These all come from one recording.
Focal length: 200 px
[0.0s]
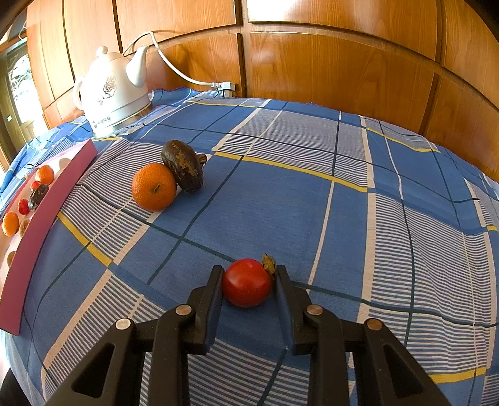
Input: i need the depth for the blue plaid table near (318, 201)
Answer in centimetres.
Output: 16.1 cm.
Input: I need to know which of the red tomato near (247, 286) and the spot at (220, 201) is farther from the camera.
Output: The spot at (220, 201).
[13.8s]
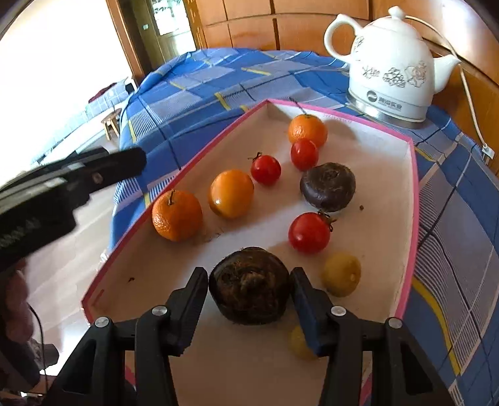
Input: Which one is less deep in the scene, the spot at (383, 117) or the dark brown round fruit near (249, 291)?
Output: The dark brown round fruit near (249, 291).
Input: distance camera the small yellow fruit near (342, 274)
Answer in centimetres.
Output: 10.2 cm.
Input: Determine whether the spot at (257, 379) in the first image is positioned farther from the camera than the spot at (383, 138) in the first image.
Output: No.
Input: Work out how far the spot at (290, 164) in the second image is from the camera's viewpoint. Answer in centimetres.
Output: 19.3 cm.
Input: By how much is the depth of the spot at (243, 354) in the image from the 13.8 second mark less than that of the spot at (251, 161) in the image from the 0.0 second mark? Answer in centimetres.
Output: 10.5 cm.
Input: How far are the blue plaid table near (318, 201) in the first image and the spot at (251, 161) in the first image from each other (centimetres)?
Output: 8.0 cm.
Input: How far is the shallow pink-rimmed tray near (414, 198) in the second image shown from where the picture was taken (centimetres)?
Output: 12.0 cm.
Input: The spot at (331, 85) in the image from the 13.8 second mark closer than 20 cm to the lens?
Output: No.
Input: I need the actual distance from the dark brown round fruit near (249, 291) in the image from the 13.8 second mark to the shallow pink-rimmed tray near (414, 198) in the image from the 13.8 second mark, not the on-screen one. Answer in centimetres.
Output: 14.1 cm.
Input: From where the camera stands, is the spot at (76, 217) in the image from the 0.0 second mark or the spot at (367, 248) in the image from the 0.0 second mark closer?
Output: The spot at (367, 248) in the image from the 0.0 second mark.
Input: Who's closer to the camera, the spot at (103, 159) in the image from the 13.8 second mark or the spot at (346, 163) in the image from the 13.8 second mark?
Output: The spot at (103, 159) in the image from the 13.8 second mark.
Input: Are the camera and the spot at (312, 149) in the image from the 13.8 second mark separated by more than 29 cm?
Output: No.
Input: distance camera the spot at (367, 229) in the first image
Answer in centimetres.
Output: 13.9 cm.
